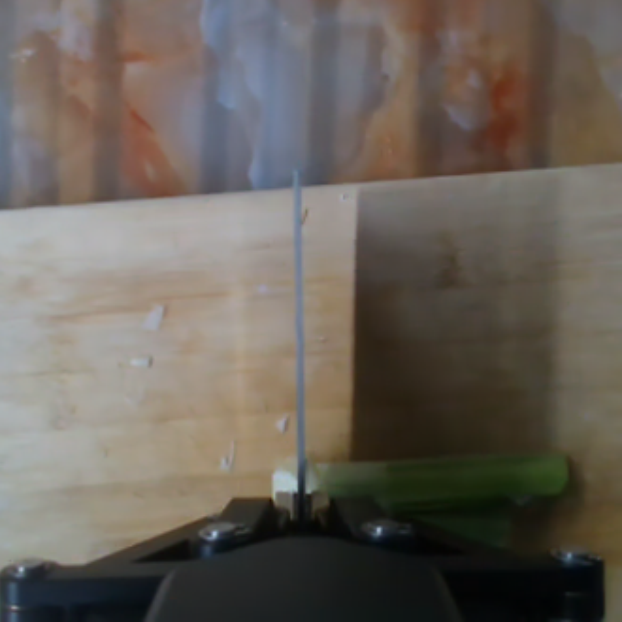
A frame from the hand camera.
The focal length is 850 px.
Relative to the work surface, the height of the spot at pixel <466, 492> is 0.023 m.
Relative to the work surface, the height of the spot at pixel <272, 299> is 0.018 m.
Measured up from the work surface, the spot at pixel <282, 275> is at 0.018 m.
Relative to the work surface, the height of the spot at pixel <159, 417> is 0.018 m.
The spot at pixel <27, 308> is 0.018 m above the work surface.
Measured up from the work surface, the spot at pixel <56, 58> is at 0.000 m.
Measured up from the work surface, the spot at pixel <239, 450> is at 0.018 m.
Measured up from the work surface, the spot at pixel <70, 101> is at 0.000 m.
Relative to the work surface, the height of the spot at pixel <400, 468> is 0.020 m.
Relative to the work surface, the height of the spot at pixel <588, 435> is 0.018 m.
